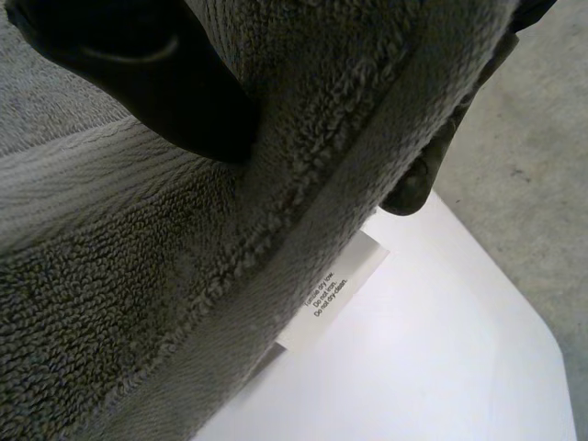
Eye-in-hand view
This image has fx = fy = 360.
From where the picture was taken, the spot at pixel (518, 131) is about 50.3 cm away.
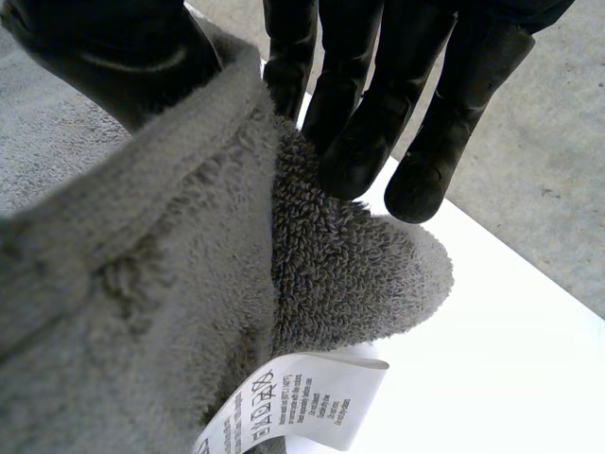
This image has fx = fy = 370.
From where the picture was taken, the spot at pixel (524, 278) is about 58.0 cm away.
